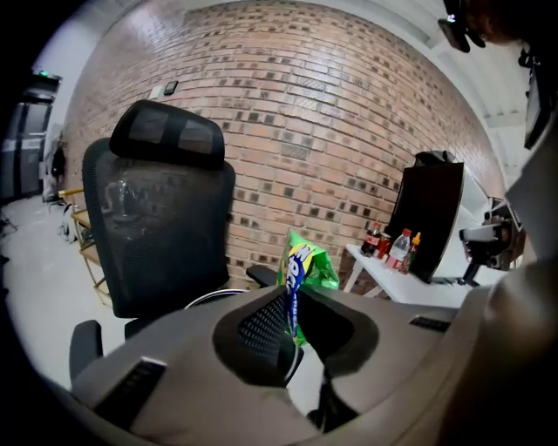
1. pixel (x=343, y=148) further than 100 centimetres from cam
no
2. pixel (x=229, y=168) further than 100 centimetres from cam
no
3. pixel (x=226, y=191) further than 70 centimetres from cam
no
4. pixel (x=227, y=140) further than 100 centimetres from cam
no
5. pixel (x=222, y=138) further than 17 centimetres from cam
yes
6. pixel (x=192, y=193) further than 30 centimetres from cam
yes
